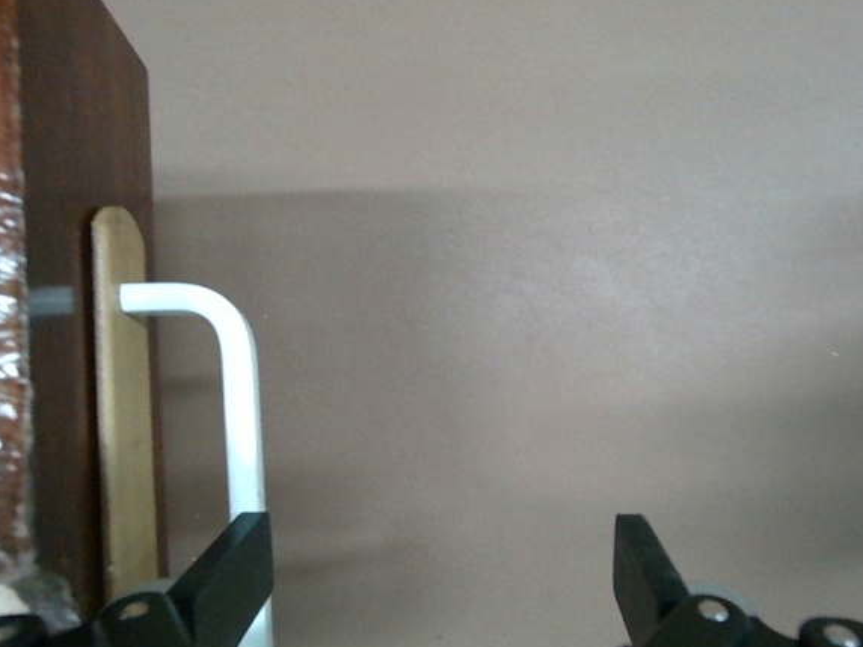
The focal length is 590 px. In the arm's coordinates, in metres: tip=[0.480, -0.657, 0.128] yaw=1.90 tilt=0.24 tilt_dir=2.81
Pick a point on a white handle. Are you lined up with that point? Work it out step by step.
White handle: at (150, 297)
Spot straight below the gripper: (422, 487)
Offset right in the picture ≈ -0.076 m
Offset up in the picture ≈ 0.072 m
Picture right, in the arm's axes = (cos(yaw), sin(yaw)) = (cos(1.90), sin(1.90)) = (-0.323, 0.946)
Picture up, in the arm's axes = (-sin(yaw), cos(yaw)) = (-0.946, -0.323)
Move = offset right · picture right + offset up · picture up = -0.076 · (-0.323, 0.946) + 0.072 · (-0.946, -0.323) = (-0.044, -0.095) m
New position = tip + move = (0.480, -0.657) + (-0.044, -0.095) = (0.436, -0.752) m
Distance to move = √((-0.044)² + (-0.095)²) = 0.105 m
Lined up (within 0.02 m)? 0.105 ≥ 0.02, so no
